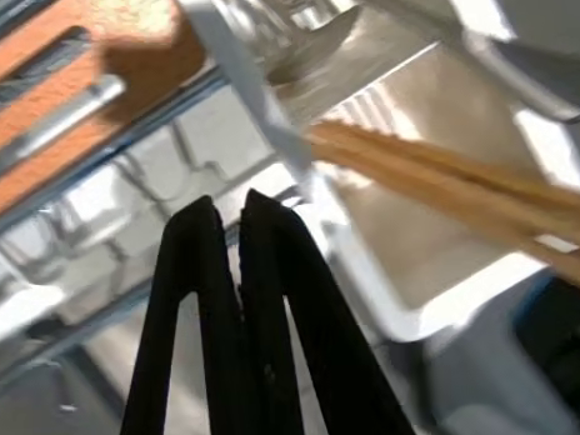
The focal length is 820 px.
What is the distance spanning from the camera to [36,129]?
26.3 centimetres

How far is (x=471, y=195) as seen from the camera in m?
0.276

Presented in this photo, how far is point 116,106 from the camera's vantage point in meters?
0.263

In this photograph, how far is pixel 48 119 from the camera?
263 mm
